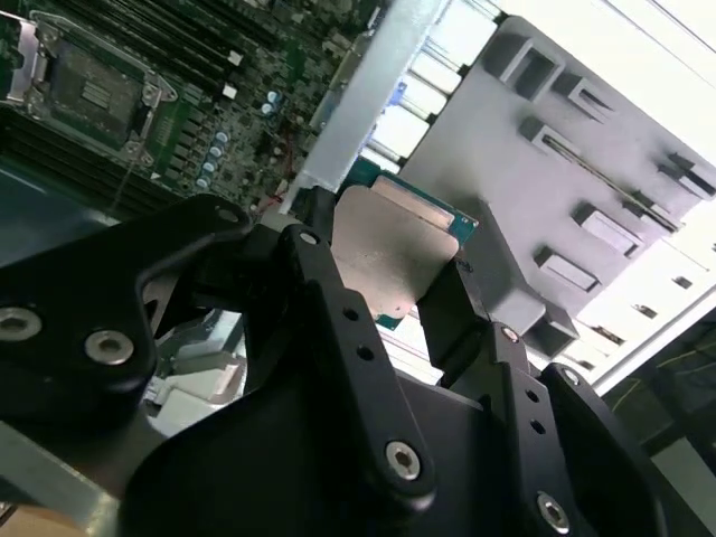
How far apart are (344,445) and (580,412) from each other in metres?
0.067

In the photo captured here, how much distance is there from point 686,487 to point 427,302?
6.793 ft

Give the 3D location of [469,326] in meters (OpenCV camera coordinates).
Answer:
(0.032, 0.017, 0.126)

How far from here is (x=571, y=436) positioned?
10.2 centimetres

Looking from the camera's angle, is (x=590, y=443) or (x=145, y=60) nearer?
(x=590, y=443)

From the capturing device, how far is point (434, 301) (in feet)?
0.481

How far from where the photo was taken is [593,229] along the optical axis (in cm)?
35.7

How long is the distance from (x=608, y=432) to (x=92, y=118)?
1.205 feet

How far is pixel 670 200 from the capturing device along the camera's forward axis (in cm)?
35.3

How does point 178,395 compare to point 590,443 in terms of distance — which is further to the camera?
point 178,395

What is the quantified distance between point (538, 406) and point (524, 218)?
303 millimetres

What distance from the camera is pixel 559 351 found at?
38.9cm

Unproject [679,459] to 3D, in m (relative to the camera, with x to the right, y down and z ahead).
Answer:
(1.221, 0.729, 1.653)

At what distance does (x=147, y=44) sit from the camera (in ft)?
0.976

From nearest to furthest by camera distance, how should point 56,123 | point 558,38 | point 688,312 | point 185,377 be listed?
point 185,377, point 558,38, point 56,123, point 688,312

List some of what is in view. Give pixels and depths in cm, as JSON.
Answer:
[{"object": "cpu", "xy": [392, 235], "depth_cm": 14.1}]

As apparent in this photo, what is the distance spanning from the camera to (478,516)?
0.067 metres

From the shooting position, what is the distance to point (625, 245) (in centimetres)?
36.4
